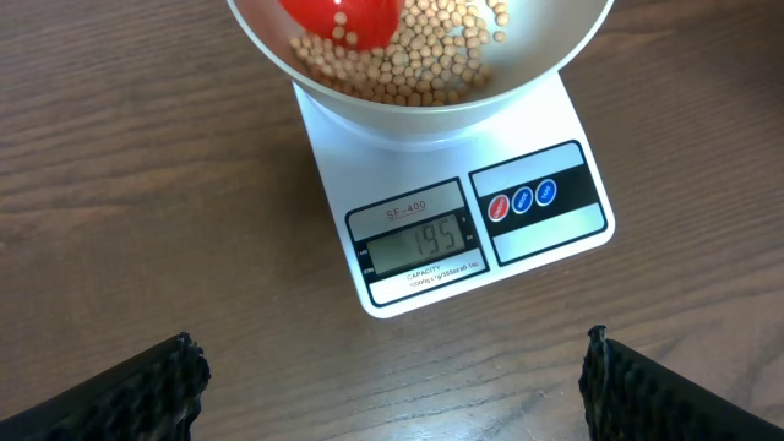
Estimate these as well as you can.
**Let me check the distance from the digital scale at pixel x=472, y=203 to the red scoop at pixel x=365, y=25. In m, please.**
Just about 0.110m.

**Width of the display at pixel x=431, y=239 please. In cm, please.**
About 2.0cm.

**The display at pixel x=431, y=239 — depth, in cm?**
Looks like 22.0cm.

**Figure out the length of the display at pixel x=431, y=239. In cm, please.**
5.1cm or so.

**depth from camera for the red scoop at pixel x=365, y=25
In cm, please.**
It's about 20.5cm away.

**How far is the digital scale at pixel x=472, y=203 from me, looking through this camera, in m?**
0.223m or so.

